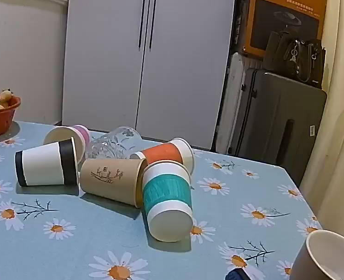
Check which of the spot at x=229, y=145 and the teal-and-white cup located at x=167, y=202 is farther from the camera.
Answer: The spot at x=229, y=145.
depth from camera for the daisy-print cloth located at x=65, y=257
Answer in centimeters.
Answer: 27.0cm.
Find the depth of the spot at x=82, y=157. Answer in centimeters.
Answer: 46.1cm.
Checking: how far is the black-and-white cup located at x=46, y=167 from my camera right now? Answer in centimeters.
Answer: 37.5cm.
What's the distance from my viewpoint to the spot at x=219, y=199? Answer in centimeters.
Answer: 46.6cm.
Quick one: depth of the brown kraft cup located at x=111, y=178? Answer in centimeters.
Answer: 37.1cm.
